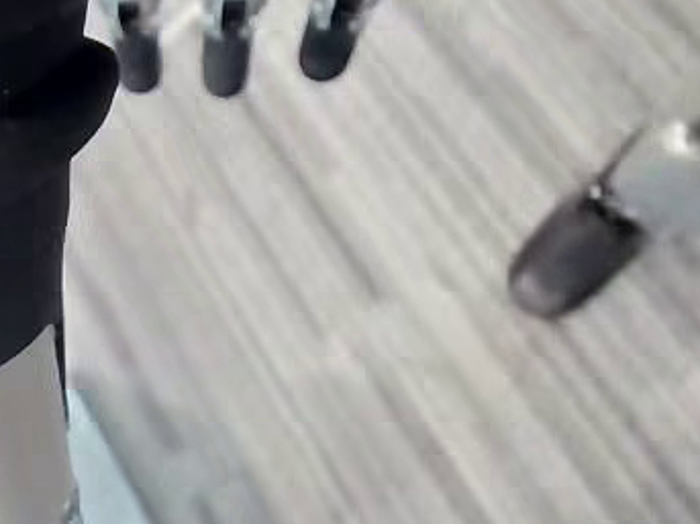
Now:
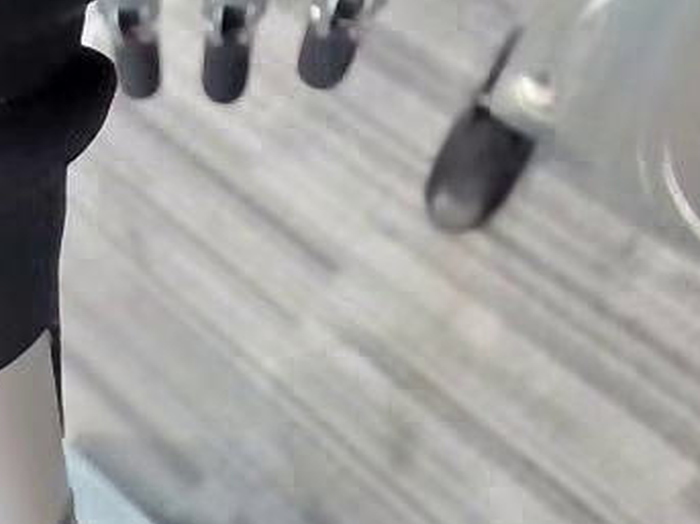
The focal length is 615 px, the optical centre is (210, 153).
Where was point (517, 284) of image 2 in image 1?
[559, 374]
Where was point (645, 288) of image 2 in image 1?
[692, 423]
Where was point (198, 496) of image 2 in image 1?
[172, 460]
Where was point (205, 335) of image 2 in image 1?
[227, 314]
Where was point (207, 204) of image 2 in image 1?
[271, 191]
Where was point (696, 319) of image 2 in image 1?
out of view
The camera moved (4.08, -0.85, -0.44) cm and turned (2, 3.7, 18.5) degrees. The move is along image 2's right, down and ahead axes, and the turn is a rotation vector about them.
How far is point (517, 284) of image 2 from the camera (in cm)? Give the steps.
Same point in image 1: (559, 374)
Lens distortion: small
Without the rotation = (559, 374) rotated by (-2, -3.7, -18.5) degrees = (565, 276)
Parallax in x = 565 - 517 = 48 px
Pixels from centre = 565 - 210 = 355 px
Depth = (focal length * move right - pixels from centre * move ahead) / parallax = (615 * 4.08 - 355 * (-0.44)) / 48 = (2509.2 - (-156.2)) / 48 = 2665.4 / 48 = 55.5 cm
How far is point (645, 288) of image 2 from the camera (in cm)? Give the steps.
Same point in image 1: (692, 423)
Lens distortion: small
Without the rotation = (692, 423) rotated by (-2, -3.7, -18.5) degrees = (697, 279)
Parallax in x = 697 - 645 = 52 px
Pixels from centre = 697 - 210 = 487 px
Depth = (focal length * move right - pixels from centre * move ahead) / parallax = (615 * 4.08 - 487 * (-0.44)) / 52 = (2509.2 - (-214.28)) / 52 = 2723.48 / 52 = 52.4 cm
